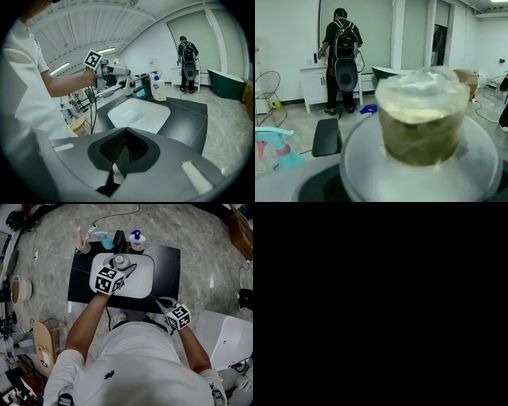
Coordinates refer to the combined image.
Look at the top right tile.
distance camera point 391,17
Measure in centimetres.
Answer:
Close to 255.6cm.
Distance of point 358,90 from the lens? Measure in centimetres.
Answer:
Approximately 229.4cm.
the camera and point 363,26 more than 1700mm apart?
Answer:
yes
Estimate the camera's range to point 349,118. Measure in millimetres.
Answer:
About 1948mm from the camera.
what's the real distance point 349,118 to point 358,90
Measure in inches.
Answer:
My estimate is 22.7in.
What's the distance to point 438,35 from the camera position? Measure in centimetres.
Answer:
The depth is 317.6cm.
